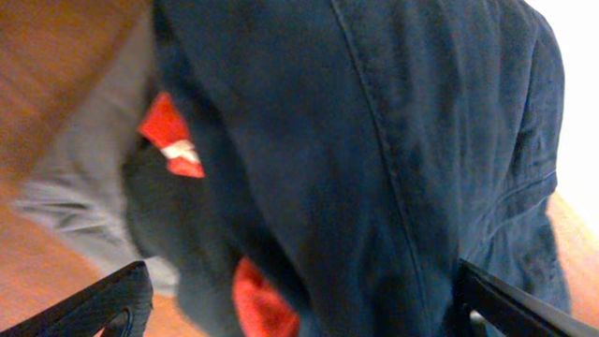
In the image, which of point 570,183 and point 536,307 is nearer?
point 536,307

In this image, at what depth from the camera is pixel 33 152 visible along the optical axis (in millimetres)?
191

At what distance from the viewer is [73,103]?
0.663ft

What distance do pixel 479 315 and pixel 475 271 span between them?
1.2cm

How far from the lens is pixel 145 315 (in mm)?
93

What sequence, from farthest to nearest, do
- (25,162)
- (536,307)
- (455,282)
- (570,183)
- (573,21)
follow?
1. (570,183)
2. (573,21)
3. (25,162)
4. (455,282)
5. (536,307)

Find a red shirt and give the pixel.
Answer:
(168, 126)

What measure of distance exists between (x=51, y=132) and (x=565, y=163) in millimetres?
672

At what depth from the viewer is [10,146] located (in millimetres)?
188

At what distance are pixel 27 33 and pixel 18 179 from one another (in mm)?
96

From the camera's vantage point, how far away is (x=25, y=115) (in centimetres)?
19.3

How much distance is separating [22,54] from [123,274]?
20.4 cm

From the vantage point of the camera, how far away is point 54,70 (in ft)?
0.661

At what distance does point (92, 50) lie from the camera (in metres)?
0.209

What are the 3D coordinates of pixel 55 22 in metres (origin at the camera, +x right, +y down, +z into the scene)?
(-0.166, -0.099, 0.203)

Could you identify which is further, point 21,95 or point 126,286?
point 21,95

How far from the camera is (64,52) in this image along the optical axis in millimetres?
204

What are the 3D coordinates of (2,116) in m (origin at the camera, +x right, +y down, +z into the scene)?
(-0.188, -0.033, 0.190)
